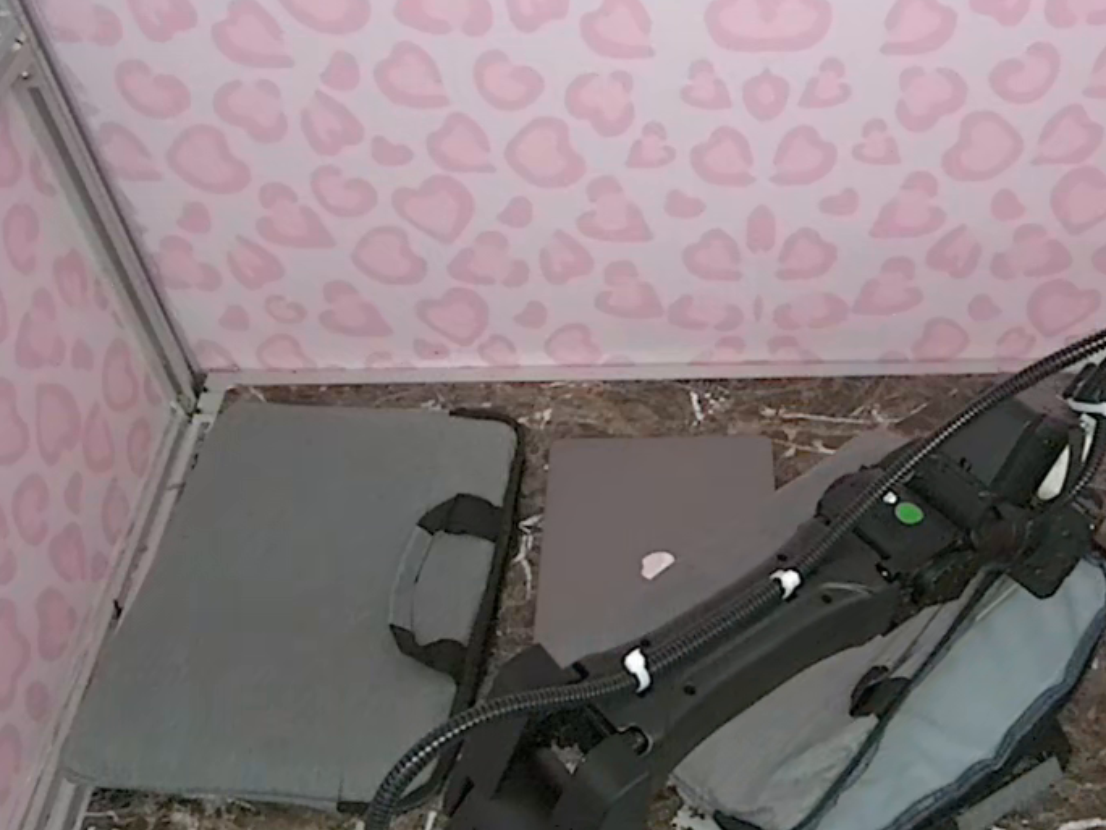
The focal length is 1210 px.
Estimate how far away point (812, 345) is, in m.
1.254
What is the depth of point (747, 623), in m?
0.604
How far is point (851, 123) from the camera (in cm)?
106.3
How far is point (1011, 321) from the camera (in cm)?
123.6
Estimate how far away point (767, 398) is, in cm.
121.8
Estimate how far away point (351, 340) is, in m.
1.247
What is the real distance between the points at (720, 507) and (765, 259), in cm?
24.7
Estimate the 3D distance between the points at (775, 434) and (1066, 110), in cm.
39.4
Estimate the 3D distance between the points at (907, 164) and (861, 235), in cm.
8.5
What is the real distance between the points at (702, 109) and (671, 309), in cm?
23.1
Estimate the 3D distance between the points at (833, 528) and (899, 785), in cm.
34.0
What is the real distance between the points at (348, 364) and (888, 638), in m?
0.796
